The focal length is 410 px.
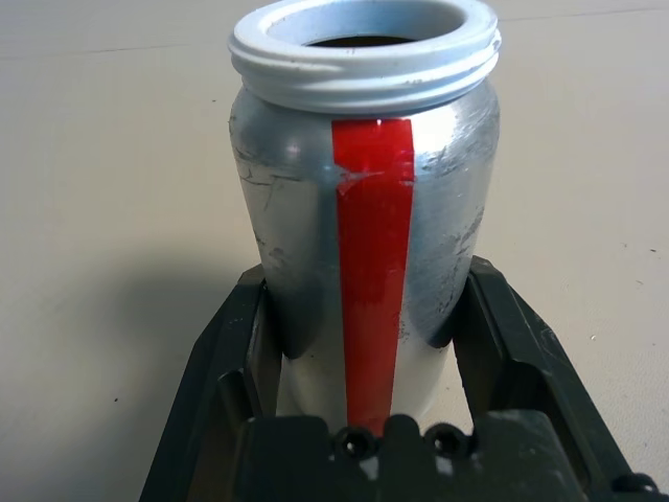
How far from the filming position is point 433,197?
0.227 ft

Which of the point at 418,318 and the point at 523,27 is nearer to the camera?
the point at 418,318

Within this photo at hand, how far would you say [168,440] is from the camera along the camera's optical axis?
0.221 feet

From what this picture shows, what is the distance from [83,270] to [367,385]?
133mm

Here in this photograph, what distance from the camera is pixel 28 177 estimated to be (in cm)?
20.5

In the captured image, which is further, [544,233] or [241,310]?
[544,233]

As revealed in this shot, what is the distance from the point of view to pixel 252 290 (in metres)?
0.099

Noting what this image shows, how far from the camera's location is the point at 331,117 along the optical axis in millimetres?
65

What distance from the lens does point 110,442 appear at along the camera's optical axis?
12.7 centimetres

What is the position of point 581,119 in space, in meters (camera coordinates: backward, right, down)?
(-0.253, 0.153, -0.083)

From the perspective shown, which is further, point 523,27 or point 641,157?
point 523,27

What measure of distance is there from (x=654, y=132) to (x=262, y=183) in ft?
0.899

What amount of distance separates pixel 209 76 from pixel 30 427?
0.232 meters

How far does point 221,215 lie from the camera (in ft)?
0.620

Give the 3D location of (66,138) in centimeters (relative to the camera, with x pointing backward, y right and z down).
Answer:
(-22.8, -14.9, -6.4)

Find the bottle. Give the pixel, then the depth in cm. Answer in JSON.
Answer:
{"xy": [364, 208], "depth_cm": 6.8}

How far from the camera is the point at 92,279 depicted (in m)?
0.165

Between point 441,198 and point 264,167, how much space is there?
0.100 feet
